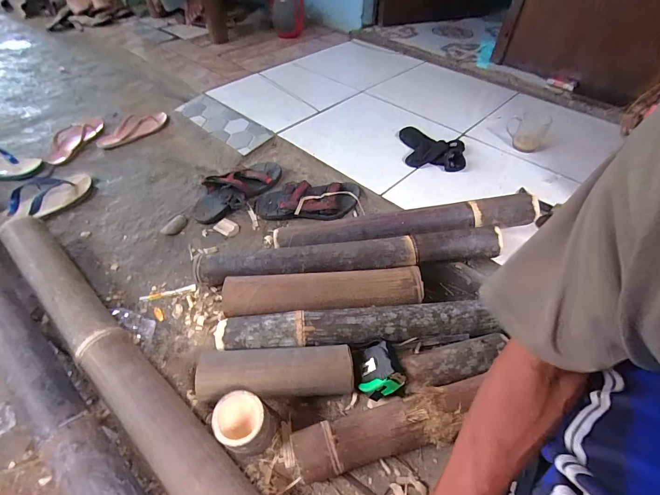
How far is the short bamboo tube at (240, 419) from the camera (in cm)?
49.5
